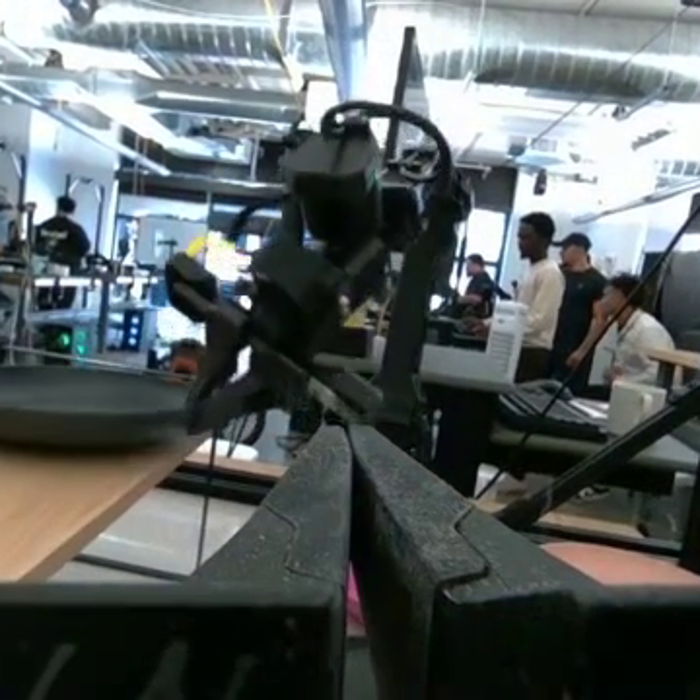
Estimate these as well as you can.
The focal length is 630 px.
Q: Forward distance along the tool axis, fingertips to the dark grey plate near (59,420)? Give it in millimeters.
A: 239 mm
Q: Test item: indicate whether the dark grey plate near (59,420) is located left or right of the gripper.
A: Left
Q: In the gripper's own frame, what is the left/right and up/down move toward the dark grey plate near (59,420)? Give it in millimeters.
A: Left: 146 mm, then down: 107 mm
